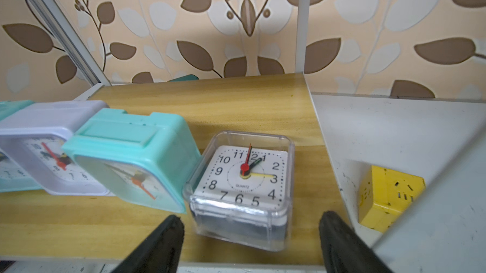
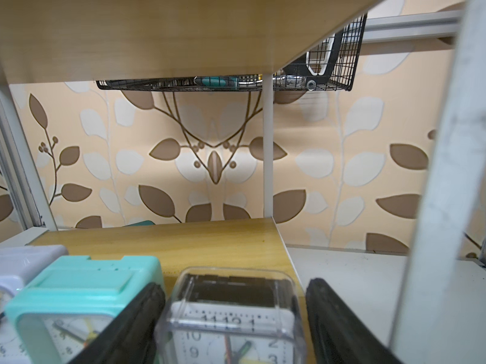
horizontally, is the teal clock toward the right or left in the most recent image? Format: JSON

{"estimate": "left"}

